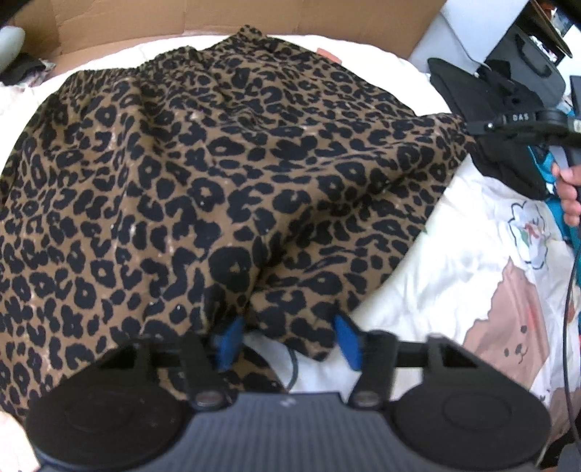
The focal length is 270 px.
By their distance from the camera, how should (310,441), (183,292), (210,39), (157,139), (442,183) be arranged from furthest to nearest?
(210,39)
(442,183)
(157,139)
(183,292)
(310,441)

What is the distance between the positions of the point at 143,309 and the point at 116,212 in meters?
0.08

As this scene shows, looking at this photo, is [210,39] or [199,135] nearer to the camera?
[199,135]

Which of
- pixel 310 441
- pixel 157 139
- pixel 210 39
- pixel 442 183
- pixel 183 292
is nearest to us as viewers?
pixel 310 441

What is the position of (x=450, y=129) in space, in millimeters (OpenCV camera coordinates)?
(196, -153, 255)

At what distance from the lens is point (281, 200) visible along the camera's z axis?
175 mm

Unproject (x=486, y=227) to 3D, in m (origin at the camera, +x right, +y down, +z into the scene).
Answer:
(0.255, -0.037, 0.274)

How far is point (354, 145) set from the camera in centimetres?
23.1

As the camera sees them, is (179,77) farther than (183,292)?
Yes

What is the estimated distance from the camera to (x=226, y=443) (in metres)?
0.04

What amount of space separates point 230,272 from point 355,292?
0.09 metres

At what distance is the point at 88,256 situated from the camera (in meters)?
0.17

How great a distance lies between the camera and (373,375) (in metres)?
0.07

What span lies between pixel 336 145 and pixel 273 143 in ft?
0.19

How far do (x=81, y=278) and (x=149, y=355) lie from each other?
13.7 centimetres

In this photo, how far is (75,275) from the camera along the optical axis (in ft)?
0.52

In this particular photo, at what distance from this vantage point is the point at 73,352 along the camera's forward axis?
0.14 m

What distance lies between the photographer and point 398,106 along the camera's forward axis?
0.936ft

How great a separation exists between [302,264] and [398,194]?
0.12 meters

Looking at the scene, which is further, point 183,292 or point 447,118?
point 447,118

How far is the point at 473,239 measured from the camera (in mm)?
261

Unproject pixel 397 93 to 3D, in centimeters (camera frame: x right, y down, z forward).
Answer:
(17.7, -26.0, 34.9)

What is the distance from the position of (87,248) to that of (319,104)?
0.881 ft
